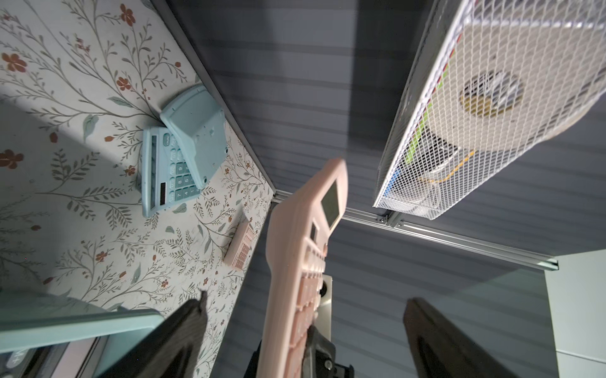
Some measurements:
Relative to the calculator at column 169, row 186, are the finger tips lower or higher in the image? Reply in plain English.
In the image, the finger tips appear lower than the calculator at column 169, row 186.
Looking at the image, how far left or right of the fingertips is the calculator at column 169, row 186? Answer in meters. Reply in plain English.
Lining my fingers up with the calculator at column 169, row 186 takes a sideways move of 0.210 m left.
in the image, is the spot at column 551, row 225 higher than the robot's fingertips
Yes.
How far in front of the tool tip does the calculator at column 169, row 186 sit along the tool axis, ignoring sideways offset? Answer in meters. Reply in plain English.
Along the tool axis, the calculator at column 169, row 186 sits beyond the tool tip by 0.238 m.
